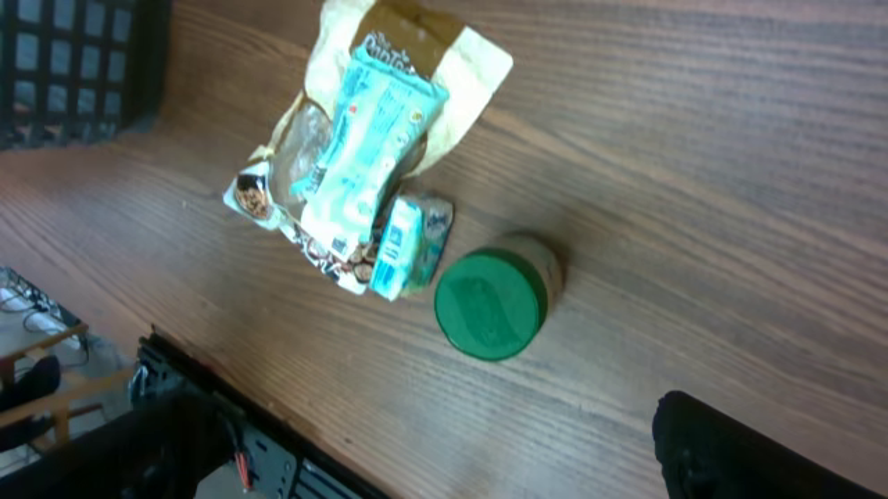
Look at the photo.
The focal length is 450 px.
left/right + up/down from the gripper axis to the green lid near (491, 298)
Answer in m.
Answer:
Go 0.029 m right and 0.065 m down.
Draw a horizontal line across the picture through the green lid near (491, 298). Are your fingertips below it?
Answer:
Yes.
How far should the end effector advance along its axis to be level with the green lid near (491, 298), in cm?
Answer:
The green lid near (491, 298): 15.4 cm.
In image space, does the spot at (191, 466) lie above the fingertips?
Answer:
No.
